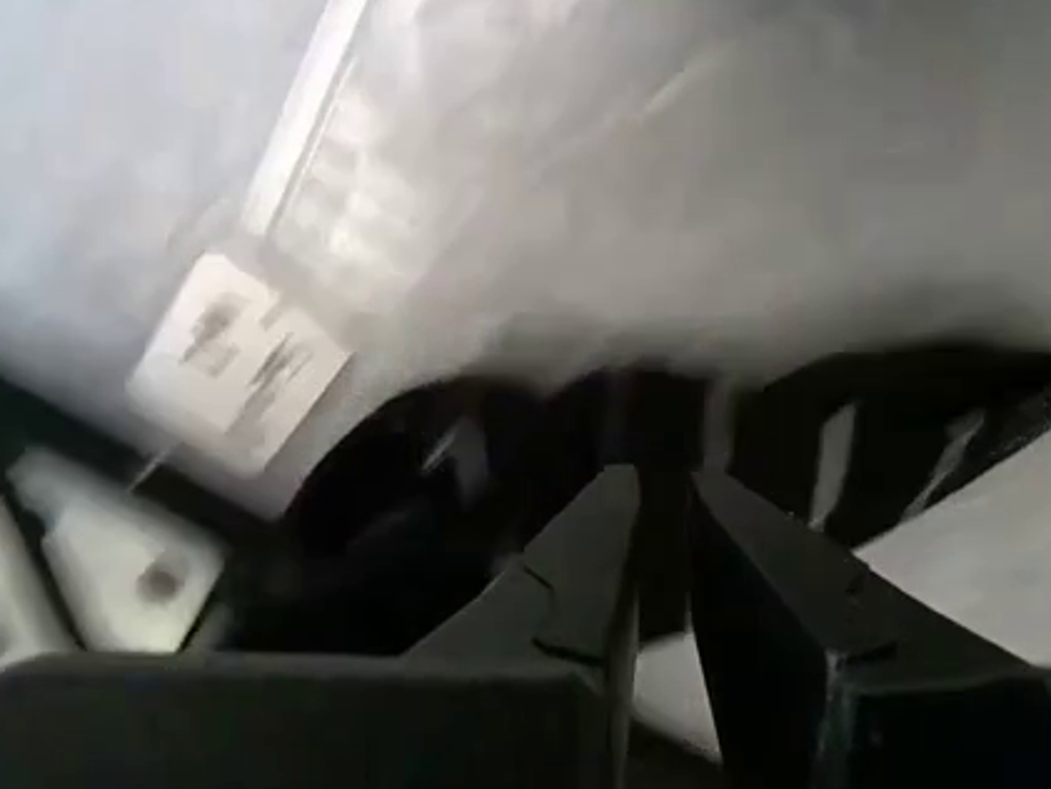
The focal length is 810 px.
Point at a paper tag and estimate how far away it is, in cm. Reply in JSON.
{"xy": [240, 365], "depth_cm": 16.0}
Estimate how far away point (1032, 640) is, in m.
0.17
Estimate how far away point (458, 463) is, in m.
0.16
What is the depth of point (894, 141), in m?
0.12
